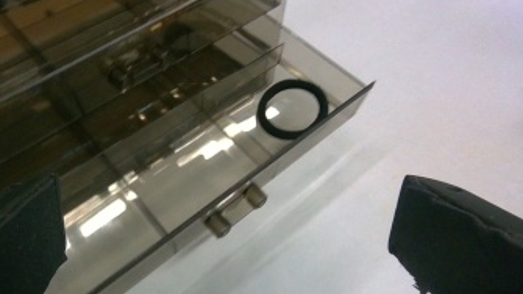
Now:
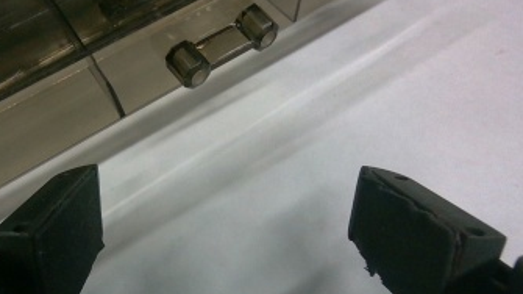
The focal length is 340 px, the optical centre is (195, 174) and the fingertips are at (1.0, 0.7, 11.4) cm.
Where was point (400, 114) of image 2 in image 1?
[339, 225]
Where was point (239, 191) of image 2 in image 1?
[244, 287]
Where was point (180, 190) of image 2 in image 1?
[203, 292]
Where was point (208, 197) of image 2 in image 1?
out of view
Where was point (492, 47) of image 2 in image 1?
[389, 173]
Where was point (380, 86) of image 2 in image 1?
[326, 204]
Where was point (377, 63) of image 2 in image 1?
[322, 187]
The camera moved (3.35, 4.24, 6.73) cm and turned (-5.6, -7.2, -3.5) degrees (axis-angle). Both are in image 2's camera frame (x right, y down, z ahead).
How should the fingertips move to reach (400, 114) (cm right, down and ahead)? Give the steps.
In image 1: (339, 225)
Lens distortion: small
Corrected for the turn = (339, 225) rotated by (5.6, 7.2, 3.5) degrees = (388, 204)
Shift in y = 204 − 114 = 90 px
Pixels from centre = 204 − 174 = 30 px
Depth = (focal length × move down − pixels from centre × move ahead) / shift = (340 × 4.24 − 30 × 6.73) / 90 = (1441.6 − 201.9) / 90 = 1239.7 / 90 = 13.8 cm
Right of the camera = (x − centre x) × depth / focal length = (400 − 195) × 13.8 / 340 = 8.3 cm
Down from the camera = (y − centre y) × depth / focal length = (114 − 174) × 13.8 / 340 = -2.4 cm
Offset = (right, down, depth) − fingertips = (8.3, -2.4, 13.8) − (1.0, 0.7, 11.4) = (7.3, -3.1, 2.4) cm
Would closing now pinch that exact spot? no
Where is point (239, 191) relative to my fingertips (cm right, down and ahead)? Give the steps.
In image 1: (244, 287)
Lens distortion: small
Corrected for the turn = (244, 287) rotated by (5.6, 7.2, 3.5) degrees = (281, 257)
Shift in y = 257 − 191 = 66 px
Pixels from centre = 257 − 174 = 83 px
Depth = (focal length × move down − pixels from centre × move ahead) / shift = (340 × 4.24 − 83 × 6.73) / 66 = (1441.6 − 558.59) / 66 = 883.01 / 66 = 13.4 cm
Right of the camera = (x − centre x) × depth / focal length = (239 − 195) × 13.4 / 340 = 1.7 cm
Down from the camera = (y − centre y) × depth / focal length = (191 − 174) × 13.4 / 340 = 0.7 cm
Offset = (right, down, depth) − fingertips = (1.7, 0.7, 13.4) − (1.0, 0.7, 11.4) = (0.7, 0.0, 2.0) cm
Would closing now pinch that exact spot? no
